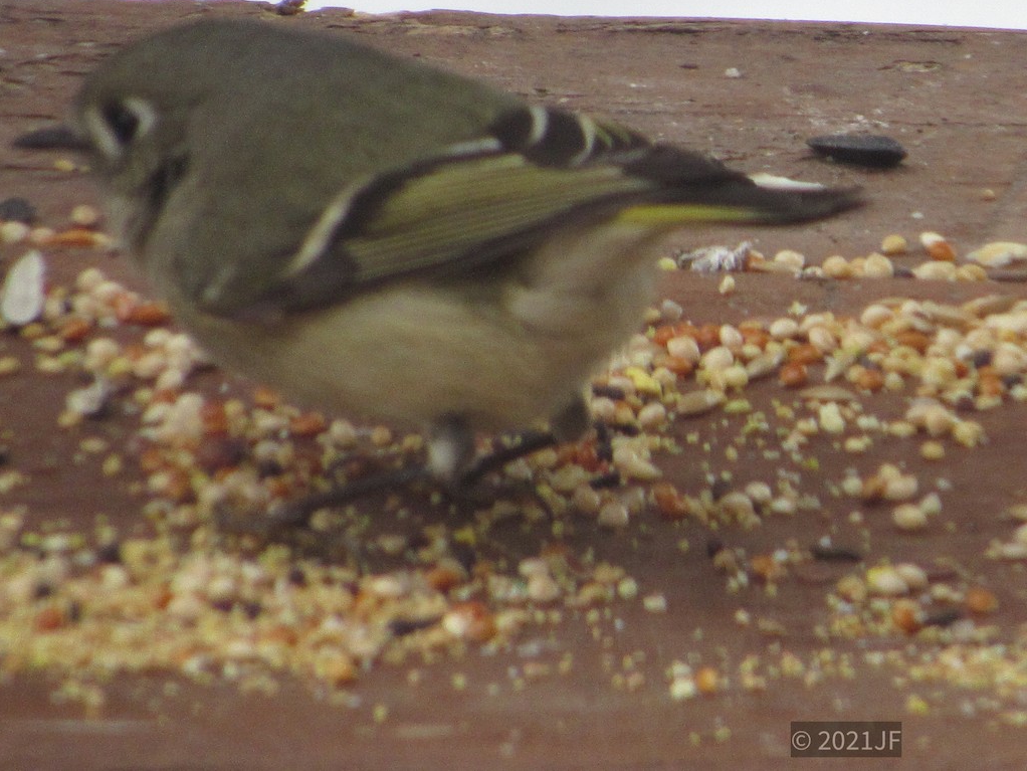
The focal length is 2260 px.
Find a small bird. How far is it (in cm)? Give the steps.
Position in the image: (392, 224)
Opposite edges: (78, 140), (850, 206)
Span in pixels = sqrt((850 - 78)^2 + (206 - 140)^2) = 775 px
Physical span ≈ 7.3 cm
Depth = focal length * physical span / span in pixels = 2260 * 7.3 / 775 = 21.3 cm
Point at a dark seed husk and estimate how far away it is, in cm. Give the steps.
Position in the image: (859, 150)
Opposite edges: (805, 141), (904, 155)
Span in pixels = sqrt((904 - 805)^2 + (155 - 141)^2) = 100 px
Physical span ≈ 1.2 cm
Depth = focal length * physical span / span in pixels = 2260 * 1.2 / 100 = 27.1 cm
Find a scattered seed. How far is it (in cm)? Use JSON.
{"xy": [22, 290], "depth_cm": 24.1}
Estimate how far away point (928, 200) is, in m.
0.27
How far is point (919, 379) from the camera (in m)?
0.24
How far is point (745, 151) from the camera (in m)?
0.28
